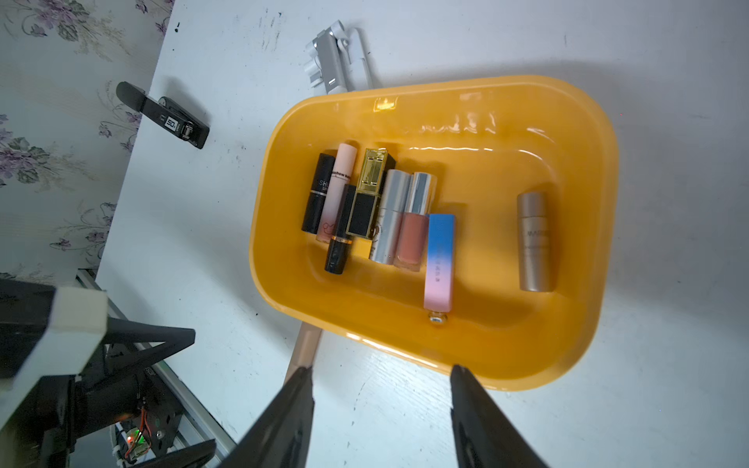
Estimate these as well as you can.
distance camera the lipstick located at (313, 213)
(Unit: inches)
10.2 inches.

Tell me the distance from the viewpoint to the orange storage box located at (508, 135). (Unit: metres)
0.194 metres.

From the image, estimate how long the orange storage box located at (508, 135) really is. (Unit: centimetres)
24.1 centimetres.

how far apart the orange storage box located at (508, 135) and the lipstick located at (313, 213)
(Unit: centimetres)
17.9 centimetres.

